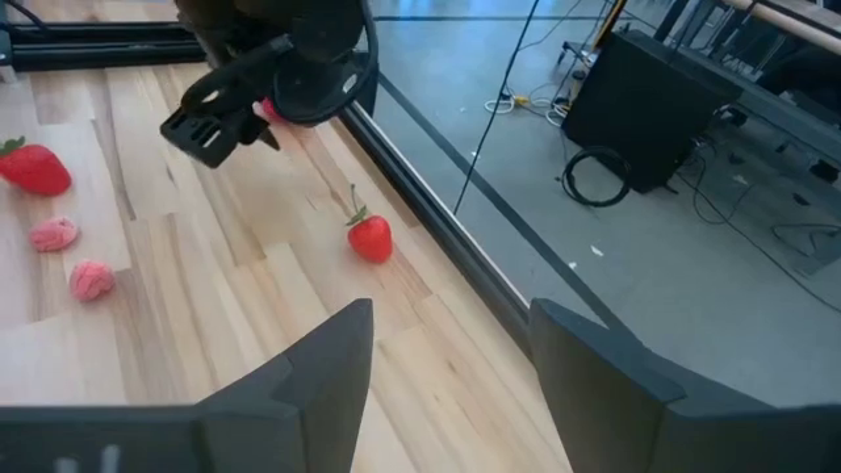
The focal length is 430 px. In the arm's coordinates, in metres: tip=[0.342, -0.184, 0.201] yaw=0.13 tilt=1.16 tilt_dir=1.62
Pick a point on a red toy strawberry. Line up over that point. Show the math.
Red toy strawberry: pixel (33, 170)
Where the gripper would land: below the image
Error right in the image ≈ -0.296 m
Error up in the image ≈ 0.216 m
Image right, in the arm's axes = (cos(yaw), sin(yaw)) = (cos(0.13), sin(0.13)) = (0.992, 0.130)
Image up, in the arm's axes = (-sin(yaw), cos(yaw)) = (-0.130, 0.992)
Move = error right · image right + error up · image up = -0.296 · (0.992, 0.130) + 0.216 · (-0.130, 0.992) = (-0.322, 0.176) m
Goal = tip + move = (0.342, -0.184) + (-0.322, 0.176) = (0.020, -0.008) m
Length of the move = √((-0.322)² + 0.176²) = 0.367 m
Lined up to begin with (within 0.02 m)? 0.367 ≥ 0.02, so no
